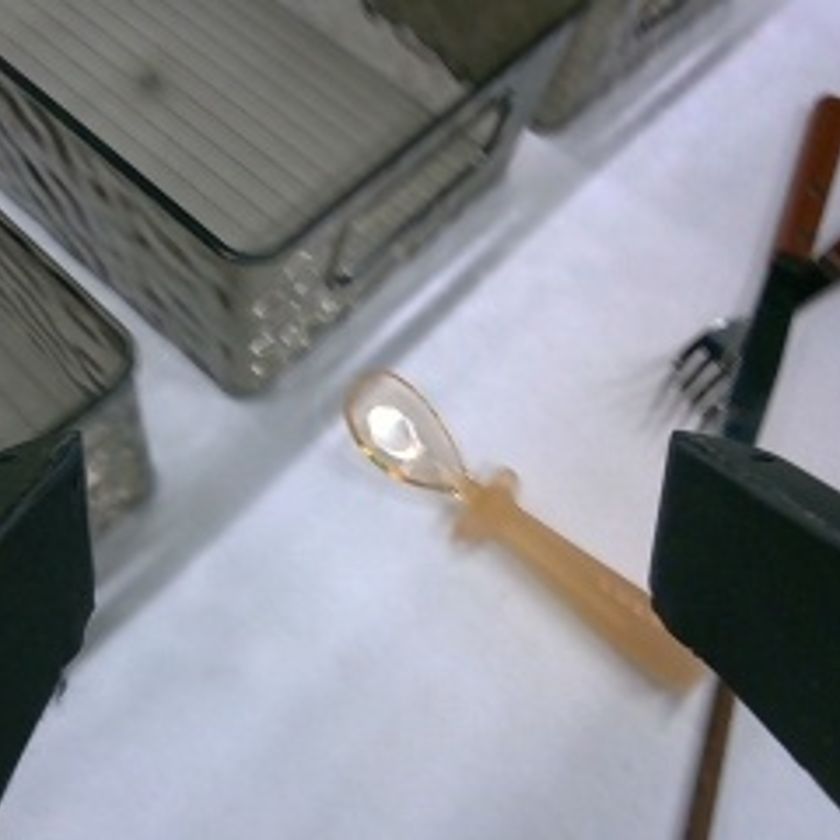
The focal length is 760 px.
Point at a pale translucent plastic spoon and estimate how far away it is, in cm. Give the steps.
Location: (400, 432)
Edges: (352, 389), (691, 682)
Size in the image = sqrt((691 - 352)^2 + (682 - 389)^2) = 448 px
Real size: about 13.4 cm
Depth = focal length * real size / size in the image = 760 * 13.4 / 448 = 22.7 cm
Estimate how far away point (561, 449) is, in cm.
24.9
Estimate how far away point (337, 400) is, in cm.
25.0
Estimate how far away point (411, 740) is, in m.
0.208
